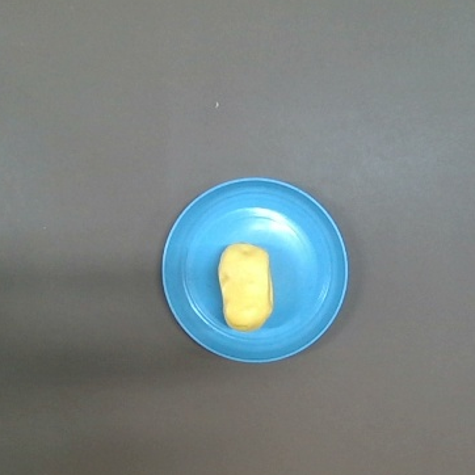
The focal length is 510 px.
**Determine the physical width of the plate. [centimetres]**
about 19.8 cm

**Please report the distance between the lens and the plate. [centimetres]**
about 55.4 cm

